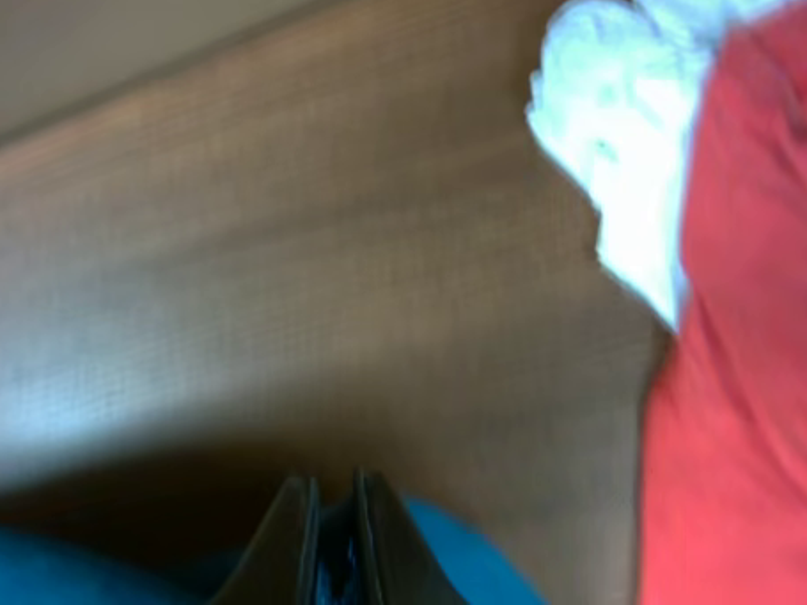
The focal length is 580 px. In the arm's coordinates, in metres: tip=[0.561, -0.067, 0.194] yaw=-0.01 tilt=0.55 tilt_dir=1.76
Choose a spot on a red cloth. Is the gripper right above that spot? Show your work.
Red cloth: pixel (781, 506)
Where the gripper would land: (398, 395)
Offset right in the picture ≈ 0.172 m
Offset up in the picture ≈ -0.047 m
Picture right, in the arm's axes = (cos(yaw), sin(yaw)) = (cos(-0.01), sin(-0.01)) = (1.000, -0.010)
Picture up, in the arm's axes = (-sin(yaw), cos(yaw)) = (0.010, 1.000)
Move = offset right × picture right + offset up × picture up = 0.172 × (1.000, -0.010) + (-0.047) × (0.010, 1.000) = (0.172, -0.049) m
New position = tip + move = (0.561, -0.067) + (0.172, -0.049) = (0.733, -0.116) m
Length of the move = √(0.172² + (-0.049)²) = 0.179 m
Lined up (within 0.02 m)? 0.179 ≥ 0.02, so no
